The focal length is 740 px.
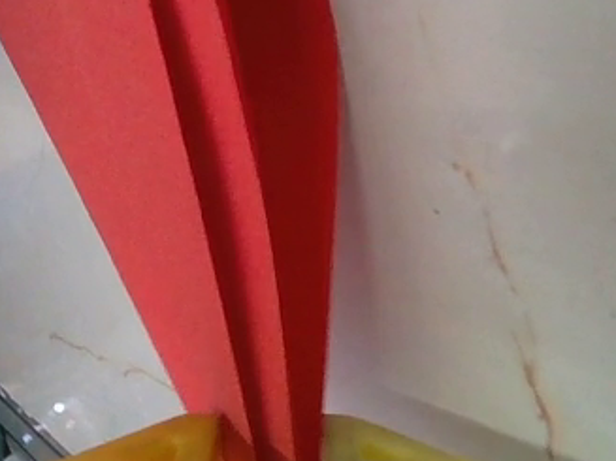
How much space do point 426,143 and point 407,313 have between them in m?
0.025

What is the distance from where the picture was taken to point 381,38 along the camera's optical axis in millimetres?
77

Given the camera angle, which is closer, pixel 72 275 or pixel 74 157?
pixel 74 157

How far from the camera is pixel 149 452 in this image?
81mm

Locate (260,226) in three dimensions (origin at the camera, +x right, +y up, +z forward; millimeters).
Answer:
(-5, 0, 77)

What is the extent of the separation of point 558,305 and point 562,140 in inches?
0.73

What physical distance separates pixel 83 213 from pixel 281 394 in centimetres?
9.1

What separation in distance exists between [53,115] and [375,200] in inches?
2.96

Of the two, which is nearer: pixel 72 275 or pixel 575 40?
pixel 575 40

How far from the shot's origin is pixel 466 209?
0.080m

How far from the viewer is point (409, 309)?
94 mm

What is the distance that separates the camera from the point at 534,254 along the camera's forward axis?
7.6cm

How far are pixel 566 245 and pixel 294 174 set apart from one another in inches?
1.13

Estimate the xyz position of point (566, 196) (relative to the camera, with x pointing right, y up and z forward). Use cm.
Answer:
(2.4, 0.3, 7.0)

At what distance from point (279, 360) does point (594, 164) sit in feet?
0.123

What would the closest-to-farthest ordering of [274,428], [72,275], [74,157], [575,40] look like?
[575,40] < [274,428] < [74,157] < [72,275]

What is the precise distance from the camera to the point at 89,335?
0.195m

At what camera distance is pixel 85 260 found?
6.70 inches

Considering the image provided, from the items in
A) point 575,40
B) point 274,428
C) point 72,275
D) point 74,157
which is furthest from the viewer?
point 72,275

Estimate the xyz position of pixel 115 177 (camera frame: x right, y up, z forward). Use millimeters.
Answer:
(-30, 8, 112)

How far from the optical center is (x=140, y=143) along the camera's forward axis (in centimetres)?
9.2

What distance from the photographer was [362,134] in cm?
8.6
